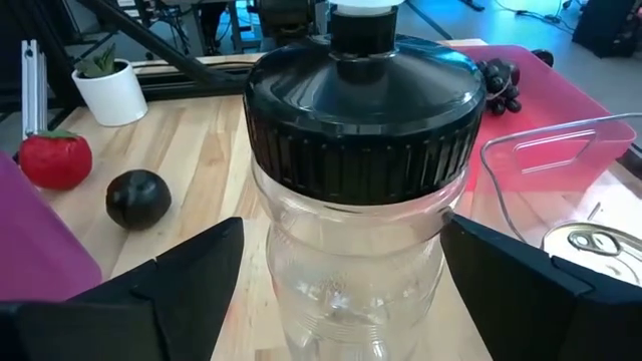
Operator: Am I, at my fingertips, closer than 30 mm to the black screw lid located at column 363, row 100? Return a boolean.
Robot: False
